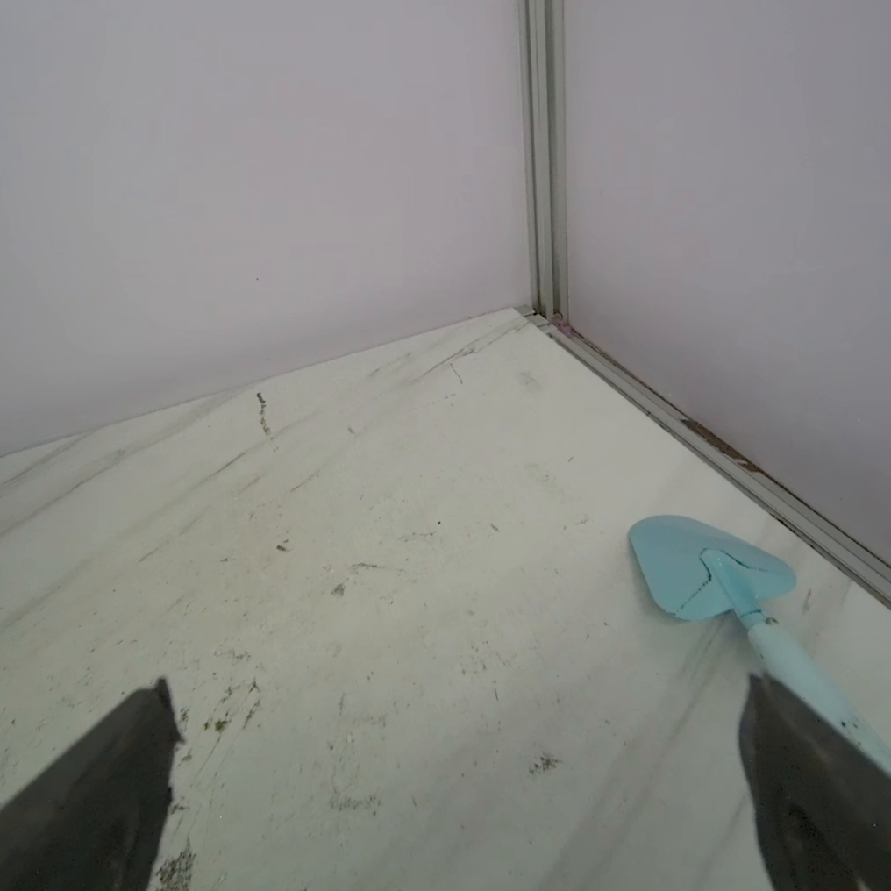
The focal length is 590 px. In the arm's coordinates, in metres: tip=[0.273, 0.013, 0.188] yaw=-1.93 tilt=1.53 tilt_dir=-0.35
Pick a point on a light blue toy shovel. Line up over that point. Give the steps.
Light blue toy shovel: pixel (701, 569)
Spot straight below the gripper: below the image
Gap right in the image ≈ 0.107 m
Gap up in the image ≈ 0.161 m
Image right, in the arm's axes = (cos(yaw), sin(yaw)) = (cos(-1.93), sin(-1.93)) = (-0.352, -0.936)
Image up, in the arm's axes = (-sin(yaw), cos(yaw)) = (0.936, -0.352)
Move = gap right * image right + gap up * image up = 0.107 * (-0.352, -0.936) + 0.161 * (0.936, -0.352) = (0.113, -0.157) m
New position = tip + move = (0.273, 0.013) + (0.113, -0.157) = (0.386, -0.144) m
Distance to move = sqrt(0.113^2 + (-0.157)^2) = 0.193 m
Already lined up (within 0.02 m)? 0.193 >= 0.02, so no
